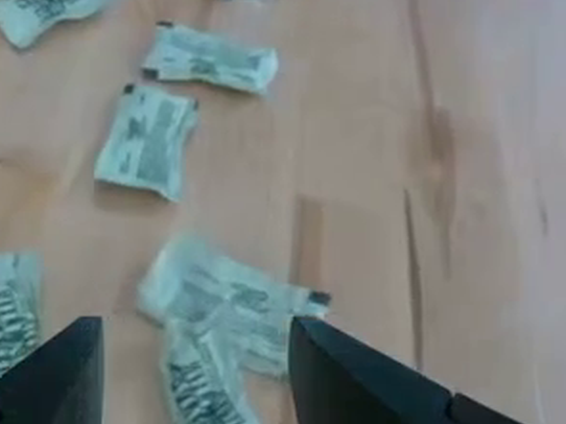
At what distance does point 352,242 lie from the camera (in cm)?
23.8

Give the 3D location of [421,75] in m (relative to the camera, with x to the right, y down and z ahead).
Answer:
(0.060, -0.061, 0.305)

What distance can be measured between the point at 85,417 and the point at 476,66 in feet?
0.925

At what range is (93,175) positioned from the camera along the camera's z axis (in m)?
0.224

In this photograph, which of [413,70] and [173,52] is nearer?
[173,52]

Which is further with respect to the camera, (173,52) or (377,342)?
(173,52)

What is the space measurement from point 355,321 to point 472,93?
140mm

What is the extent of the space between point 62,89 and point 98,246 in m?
0.077

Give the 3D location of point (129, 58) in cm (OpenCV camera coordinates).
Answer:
(-6.6, -6.6, 26.5)

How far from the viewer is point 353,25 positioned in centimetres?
31.6

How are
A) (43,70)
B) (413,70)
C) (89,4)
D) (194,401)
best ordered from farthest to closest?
(413,70) → (89,4) → (43,70) → (194,401)

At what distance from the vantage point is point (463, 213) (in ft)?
0.856

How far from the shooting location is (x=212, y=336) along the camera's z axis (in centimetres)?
19.5

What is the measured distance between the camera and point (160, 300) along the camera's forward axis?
198mm

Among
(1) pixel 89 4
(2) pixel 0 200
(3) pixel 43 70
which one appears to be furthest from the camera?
(1) pixel 89 4

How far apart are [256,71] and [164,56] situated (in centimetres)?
4.0

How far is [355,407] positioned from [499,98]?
249 mm

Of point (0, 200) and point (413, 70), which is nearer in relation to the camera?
point (0, 200)

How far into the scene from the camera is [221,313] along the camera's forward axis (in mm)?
201

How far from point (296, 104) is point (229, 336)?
0.379ft

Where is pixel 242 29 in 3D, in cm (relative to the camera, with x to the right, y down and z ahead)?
(-2.0, -8.4, 29.5)

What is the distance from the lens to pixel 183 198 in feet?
0.751

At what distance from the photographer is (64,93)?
24.4 cm
